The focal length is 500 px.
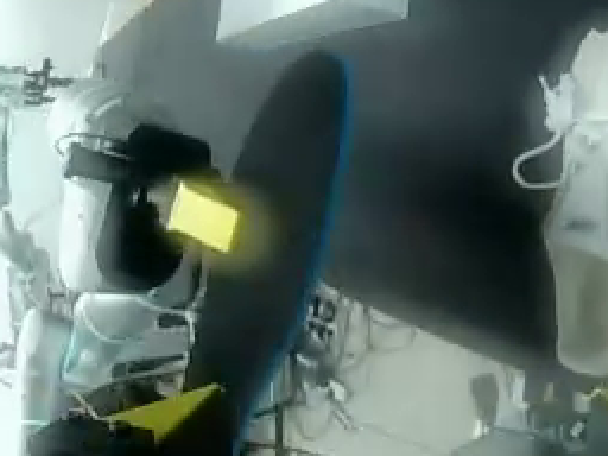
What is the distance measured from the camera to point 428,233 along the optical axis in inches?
22.80

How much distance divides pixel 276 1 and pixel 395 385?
4.771ft

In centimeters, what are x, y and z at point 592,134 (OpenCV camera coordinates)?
(21.1, -7.1, 32.3)

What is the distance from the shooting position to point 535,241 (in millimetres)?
456

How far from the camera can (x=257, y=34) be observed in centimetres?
77.0

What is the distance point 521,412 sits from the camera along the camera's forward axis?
1.159 meters

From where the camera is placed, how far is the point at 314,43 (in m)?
0.754

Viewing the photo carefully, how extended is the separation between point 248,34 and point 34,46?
4.068 meters

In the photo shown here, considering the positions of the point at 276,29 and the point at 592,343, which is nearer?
the point at 592,343

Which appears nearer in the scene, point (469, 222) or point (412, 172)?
point (469, 222)

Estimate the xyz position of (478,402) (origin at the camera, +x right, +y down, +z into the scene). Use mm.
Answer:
(517, 544, 1409)

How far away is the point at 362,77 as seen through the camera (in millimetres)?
661

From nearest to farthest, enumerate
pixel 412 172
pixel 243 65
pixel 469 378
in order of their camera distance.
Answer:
1. pixel 412 172
2. pixel 243 65
3. pixel 469 378

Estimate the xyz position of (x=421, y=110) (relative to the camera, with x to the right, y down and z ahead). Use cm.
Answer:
(13.7, -14.1, 57.5)

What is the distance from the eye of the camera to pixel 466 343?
1.768 ft

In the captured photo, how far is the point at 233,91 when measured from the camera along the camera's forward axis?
100.4 cm

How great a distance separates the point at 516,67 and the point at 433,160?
0.491 ft

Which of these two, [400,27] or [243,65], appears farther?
[243,65]

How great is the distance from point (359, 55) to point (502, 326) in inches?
16.05

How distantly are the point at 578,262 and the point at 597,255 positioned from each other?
1.8 centimetres

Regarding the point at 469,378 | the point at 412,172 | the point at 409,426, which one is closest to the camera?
the point at 412,172

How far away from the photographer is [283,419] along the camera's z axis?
245.3cm

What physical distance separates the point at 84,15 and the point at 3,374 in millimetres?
3552
